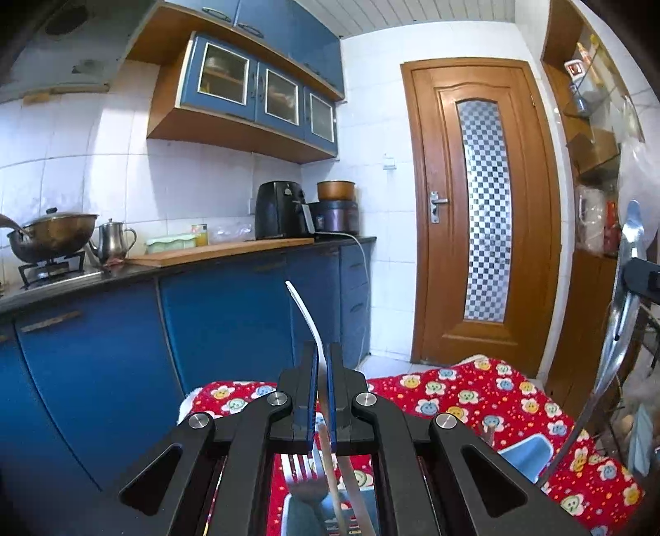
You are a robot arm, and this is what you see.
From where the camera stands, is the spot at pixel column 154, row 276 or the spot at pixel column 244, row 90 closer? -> The spot at pixel column 154, row 276 is closest.
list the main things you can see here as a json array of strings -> ["wooden door", "blue cabinets", "countertop", "stove", "covered pan", "metal kettle", "black air fryer", "fork", "red flowered tablecloth", "robot gripper"]
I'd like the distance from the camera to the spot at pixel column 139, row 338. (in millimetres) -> About 452 mm.
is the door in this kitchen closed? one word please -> yes
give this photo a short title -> gripper holding cutlery in a kitchen
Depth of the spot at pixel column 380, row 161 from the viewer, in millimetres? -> 1387 mm or so.
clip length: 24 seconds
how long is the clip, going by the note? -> 24 seconds
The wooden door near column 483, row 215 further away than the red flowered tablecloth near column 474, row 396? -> Yes
